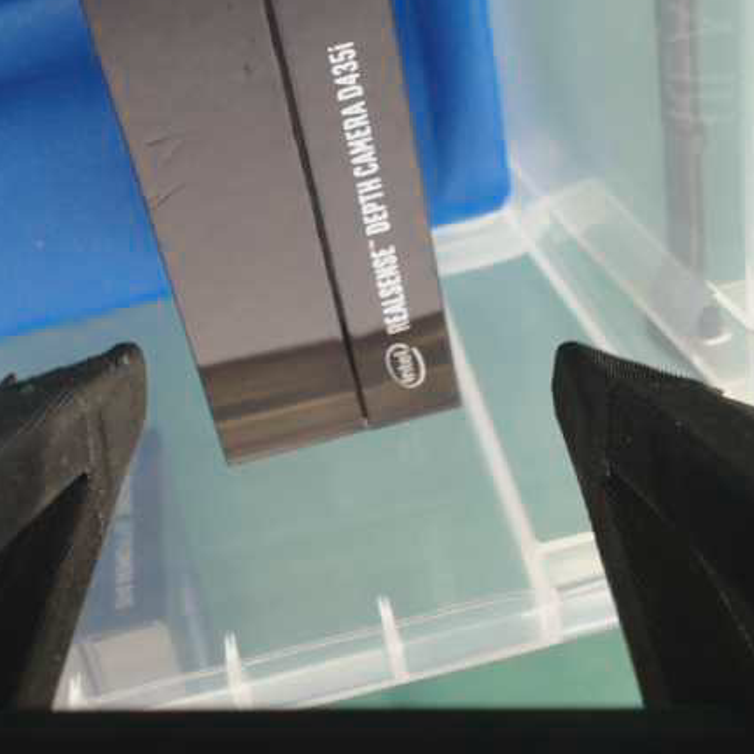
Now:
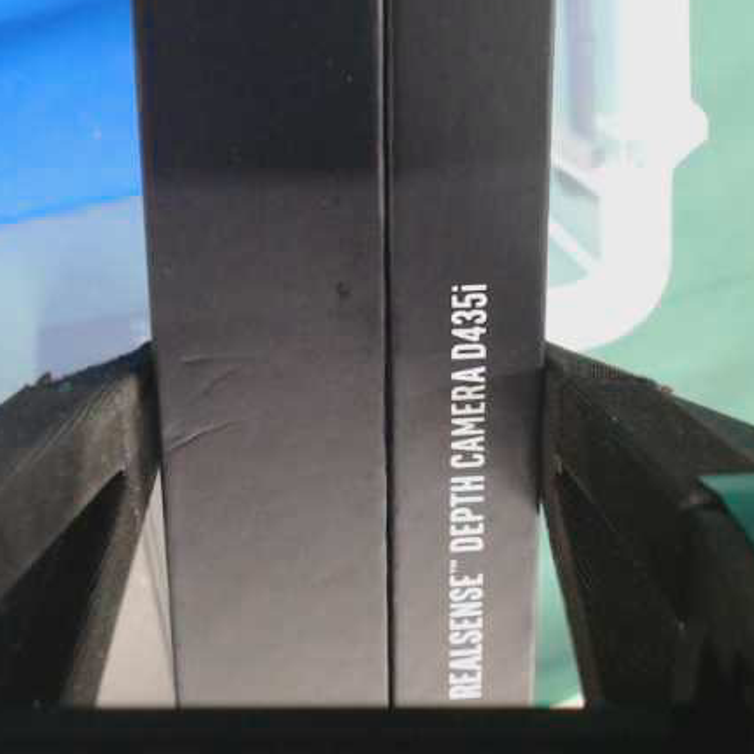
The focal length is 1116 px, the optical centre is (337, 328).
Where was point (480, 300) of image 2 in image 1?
moved
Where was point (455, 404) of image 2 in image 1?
moved
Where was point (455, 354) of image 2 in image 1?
moved
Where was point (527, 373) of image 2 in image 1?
moved
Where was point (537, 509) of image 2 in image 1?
moved
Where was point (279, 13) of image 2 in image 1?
out of view
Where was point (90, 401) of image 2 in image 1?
on the gripper
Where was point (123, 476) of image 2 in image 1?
on the gripper
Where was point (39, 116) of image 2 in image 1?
out of view
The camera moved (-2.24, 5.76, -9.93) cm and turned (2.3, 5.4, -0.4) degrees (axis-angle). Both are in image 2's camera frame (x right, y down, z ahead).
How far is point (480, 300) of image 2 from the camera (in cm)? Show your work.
Same point in image 1: it moved, so can't triangulate
Depth by eye ≈ 15.0 cm
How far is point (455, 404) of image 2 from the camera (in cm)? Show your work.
Same point in image 1: it moved, so can't triangulate
Depth by eye ≈ 15.4 cm
